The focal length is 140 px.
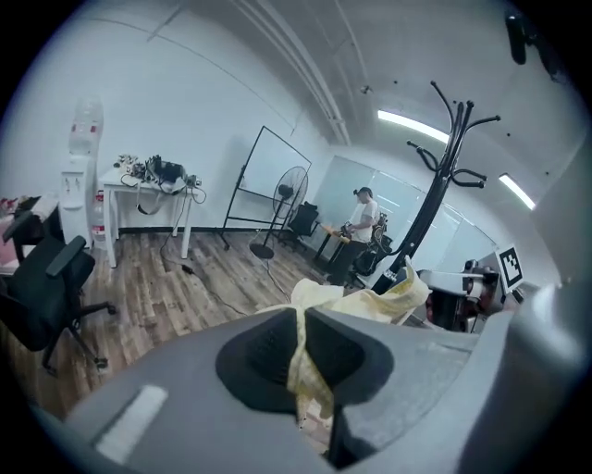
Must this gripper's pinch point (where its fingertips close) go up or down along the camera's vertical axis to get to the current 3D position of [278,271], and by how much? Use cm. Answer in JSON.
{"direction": "down", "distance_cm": 39.2}

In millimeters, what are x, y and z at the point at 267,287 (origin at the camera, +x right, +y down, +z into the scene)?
(-338, 544, 1534)

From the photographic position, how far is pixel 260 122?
163.2 cm

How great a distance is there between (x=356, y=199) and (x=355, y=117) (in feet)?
6.14

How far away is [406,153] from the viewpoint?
7.313 feet

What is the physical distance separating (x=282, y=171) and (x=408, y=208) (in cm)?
255.1

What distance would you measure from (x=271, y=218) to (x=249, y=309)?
6.983 ft

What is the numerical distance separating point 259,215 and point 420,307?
12.703 feet

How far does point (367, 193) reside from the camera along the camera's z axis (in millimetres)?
1935

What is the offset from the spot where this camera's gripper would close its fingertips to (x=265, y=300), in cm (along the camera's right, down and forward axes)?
(-32.8, 56.3, 123.1)

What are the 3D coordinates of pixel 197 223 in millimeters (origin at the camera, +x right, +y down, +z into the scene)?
(-1451, -242, 1767)

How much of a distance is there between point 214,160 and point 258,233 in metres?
1.63

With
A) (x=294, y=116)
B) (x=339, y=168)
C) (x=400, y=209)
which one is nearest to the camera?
(x=294, y=116)

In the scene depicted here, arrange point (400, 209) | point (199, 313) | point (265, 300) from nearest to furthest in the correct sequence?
point (199, 313)
point (265, 300)
point (400, 209)

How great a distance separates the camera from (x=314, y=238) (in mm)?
3511

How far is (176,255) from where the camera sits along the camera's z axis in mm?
1247

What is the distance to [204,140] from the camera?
126.2cm

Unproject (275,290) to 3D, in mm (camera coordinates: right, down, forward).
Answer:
(-255, 579, 1544)

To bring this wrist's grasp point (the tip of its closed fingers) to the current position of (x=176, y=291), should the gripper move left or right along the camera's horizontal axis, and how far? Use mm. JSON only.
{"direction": "left", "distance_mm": 1028}

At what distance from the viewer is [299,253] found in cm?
284.3

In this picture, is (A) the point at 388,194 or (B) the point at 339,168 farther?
(B) the point at 339,168

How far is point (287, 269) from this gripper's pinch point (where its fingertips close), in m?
1.99

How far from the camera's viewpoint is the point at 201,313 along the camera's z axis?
2.912 ft

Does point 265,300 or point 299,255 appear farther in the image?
point 299,255

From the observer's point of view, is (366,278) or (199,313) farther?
(366,278)

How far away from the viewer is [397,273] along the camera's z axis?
0.40 meters

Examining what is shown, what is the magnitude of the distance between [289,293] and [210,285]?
35.09 inches
